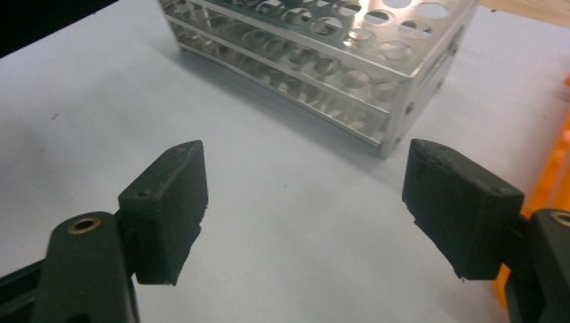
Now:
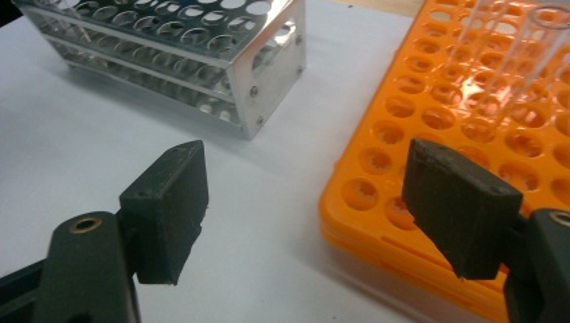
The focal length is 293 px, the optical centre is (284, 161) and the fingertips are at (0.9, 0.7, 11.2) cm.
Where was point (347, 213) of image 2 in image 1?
out of view
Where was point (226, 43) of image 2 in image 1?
[398, 50]
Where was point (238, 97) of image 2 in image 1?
[397, 114]
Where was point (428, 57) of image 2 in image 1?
out of view
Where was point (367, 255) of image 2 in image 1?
out of view
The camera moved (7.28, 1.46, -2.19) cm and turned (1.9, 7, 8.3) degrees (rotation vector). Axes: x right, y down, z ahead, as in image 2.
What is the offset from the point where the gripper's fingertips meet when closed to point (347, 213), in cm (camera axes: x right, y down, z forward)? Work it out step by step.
Match in image 1: out of view, so can't triangulate
Estimated depth ≈ 14.2 cm
Right of the camera = (x - centre x) × depth / focal length = (347 - 284) × 14.2 / 293 = 3.1 cm
Down from the camera = (y - centre y) × depth / focal length = (213 - 161) × 14.2 / 293 = 2.5 cm
Offset = (right, down, depth) - fingertips = (3.1, 2.5, 14.2) - (0.9, 0.7, 11.2) = (2.2, 1.8, 3.0) cm
Between the fingers? no
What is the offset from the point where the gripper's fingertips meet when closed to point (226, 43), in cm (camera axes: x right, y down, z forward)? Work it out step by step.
Match in image 1: (398, 50)
Lens distortion: small
Corrected for the turn = (398, 50) rotated by (-1.9, -7, -8.3) degrees = (342, 53)
Disparity in x = 342 - 226 = 116 px
Pixels from centre = 342 - 284 = 58 px
Depth = (focal length × move right - pixels from centre × move ahead) / disparity = (293 × 7.28 - 58 × (-2.19)) / 116 = (2133.04 - (-127.02)) / 116 = 2260.06 / 116 = 19.5 cm
Right of the camera = (x - centre x) × depth / focal length = (226 - 284) × 19.5 / 293 = -3.9 cm
Down from the camera = (y - centre y) × depth / focal length = (43 - 161) × 19.5 / 293 = -7.9 cm
Offset = (right, down, depth) - fingertips = (-3.9, -7.9, 19.5) - (0.9, 0.7, 11.2) = (-4.8, -8.6, 8.3) cm
Between the fingers? no
